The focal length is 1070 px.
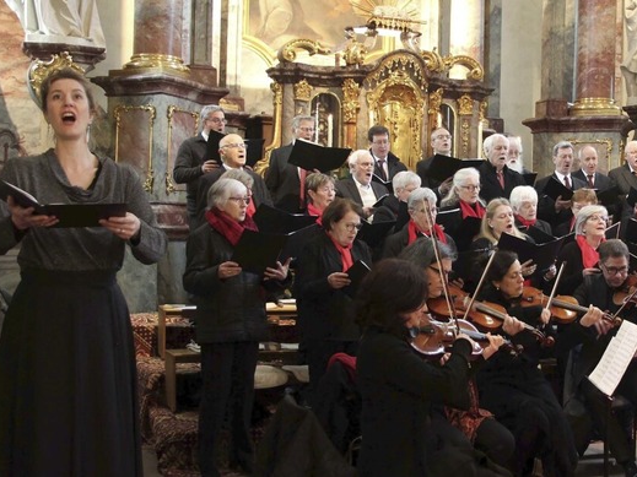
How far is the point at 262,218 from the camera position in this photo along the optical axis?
19.4 ft

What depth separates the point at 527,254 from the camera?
20.1ft

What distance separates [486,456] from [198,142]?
4.01m

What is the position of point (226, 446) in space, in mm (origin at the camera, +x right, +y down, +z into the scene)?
(-527, 1194, 6114)

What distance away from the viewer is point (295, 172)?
7.95 meters

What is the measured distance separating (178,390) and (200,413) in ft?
2.81

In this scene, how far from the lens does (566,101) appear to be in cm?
1278

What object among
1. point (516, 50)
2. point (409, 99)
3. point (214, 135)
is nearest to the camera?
point (214, 135)

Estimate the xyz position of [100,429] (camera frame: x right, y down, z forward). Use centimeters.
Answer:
(-67, 59, 327)

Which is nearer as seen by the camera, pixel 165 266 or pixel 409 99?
pixel 165 266

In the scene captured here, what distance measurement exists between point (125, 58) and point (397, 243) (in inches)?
181

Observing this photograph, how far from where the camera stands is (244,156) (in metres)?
7.10

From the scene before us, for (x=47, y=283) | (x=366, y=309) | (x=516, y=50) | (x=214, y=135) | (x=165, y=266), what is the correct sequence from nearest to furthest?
1. (x=47, y=283)
2. (x=366, y=309)
3. (x=214, y=135)
4. (x=165, y=266)
5. (x=516, y=50)

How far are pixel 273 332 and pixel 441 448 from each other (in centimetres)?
295

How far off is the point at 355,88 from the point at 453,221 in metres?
4.49

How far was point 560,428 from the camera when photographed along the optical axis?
5397 millimetres

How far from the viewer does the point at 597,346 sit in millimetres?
6141

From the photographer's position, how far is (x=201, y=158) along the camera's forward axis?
7.84 metres

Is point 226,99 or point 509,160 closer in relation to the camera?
point 509,160

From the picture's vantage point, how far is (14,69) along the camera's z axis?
8.93 meters

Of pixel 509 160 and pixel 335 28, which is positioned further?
pixel 335 28

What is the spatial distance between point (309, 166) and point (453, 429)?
3040mm

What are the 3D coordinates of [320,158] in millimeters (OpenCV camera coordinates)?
(17, -542, 7263)
